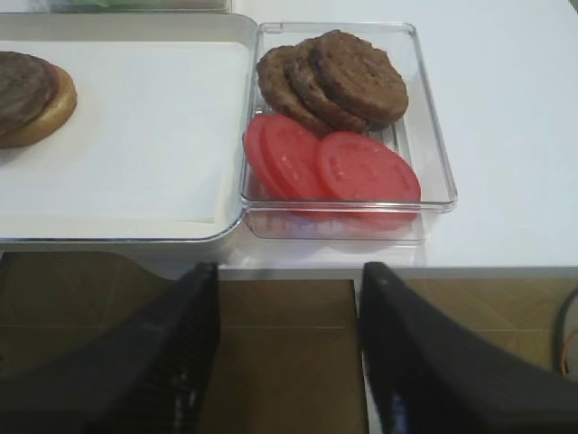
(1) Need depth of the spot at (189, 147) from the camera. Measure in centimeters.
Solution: 35.4 cm.
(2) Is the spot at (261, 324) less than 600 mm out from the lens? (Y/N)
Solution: N.
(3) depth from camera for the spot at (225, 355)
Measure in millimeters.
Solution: 1068 mm.
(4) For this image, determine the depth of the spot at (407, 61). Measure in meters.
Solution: 0.376 m.
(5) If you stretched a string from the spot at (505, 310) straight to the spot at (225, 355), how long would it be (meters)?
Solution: 0.699 m.
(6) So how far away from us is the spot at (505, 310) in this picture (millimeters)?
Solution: 1104 mm.
